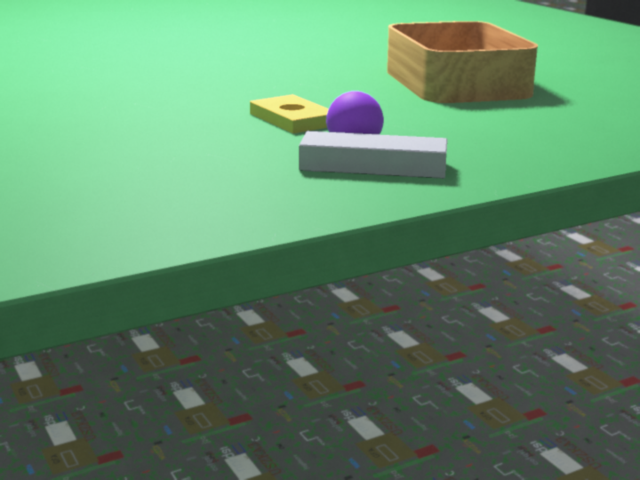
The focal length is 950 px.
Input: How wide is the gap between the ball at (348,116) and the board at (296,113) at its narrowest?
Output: 3 cm
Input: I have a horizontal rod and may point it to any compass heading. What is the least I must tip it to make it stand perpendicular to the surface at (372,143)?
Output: 90°
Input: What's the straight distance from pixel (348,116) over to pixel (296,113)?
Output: 8 cm
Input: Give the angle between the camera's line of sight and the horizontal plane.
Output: 23°
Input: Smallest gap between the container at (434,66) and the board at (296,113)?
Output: 10 cm
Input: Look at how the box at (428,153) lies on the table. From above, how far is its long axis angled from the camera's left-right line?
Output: 8°
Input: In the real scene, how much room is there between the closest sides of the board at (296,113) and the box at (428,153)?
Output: 5 cm
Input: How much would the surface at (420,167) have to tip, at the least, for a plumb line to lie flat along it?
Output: 0°
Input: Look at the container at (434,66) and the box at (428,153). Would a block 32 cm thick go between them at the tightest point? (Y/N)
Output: N
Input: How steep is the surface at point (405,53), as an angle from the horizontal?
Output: 90°
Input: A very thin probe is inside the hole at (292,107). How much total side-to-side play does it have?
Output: 2 cm
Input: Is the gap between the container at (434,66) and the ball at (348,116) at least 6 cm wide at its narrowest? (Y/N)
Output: Y
